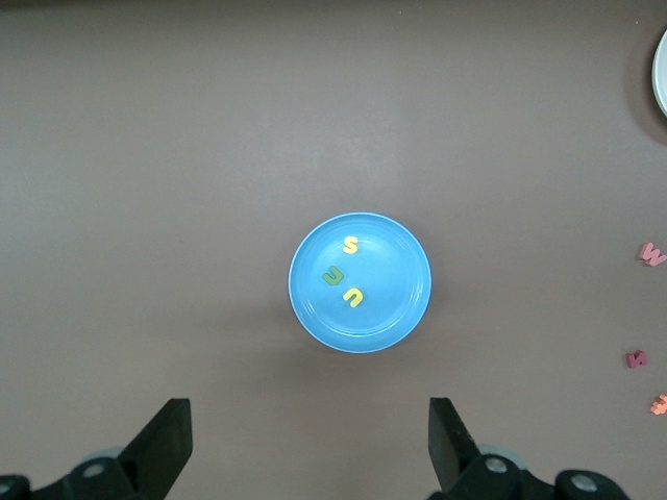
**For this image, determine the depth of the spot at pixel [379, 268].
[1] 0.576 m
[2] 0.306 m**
[1] 0.576 m

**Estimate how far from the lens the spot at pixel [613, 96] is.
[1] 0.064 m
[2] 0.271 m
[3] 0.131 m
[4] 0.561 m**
[4] 0.561 m

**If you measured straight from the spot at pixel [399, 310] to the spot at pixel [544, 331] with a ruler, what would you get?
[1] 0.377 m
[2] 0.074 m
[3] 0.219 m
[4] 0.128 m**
[3] 0.219 m

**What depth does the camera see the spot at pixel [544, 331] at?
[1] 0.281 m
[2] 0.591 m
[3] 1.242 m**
[2] 0.591 m

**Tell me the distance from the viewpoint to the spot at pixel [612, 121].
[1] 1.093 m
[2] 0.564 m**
[2] 0.564 m

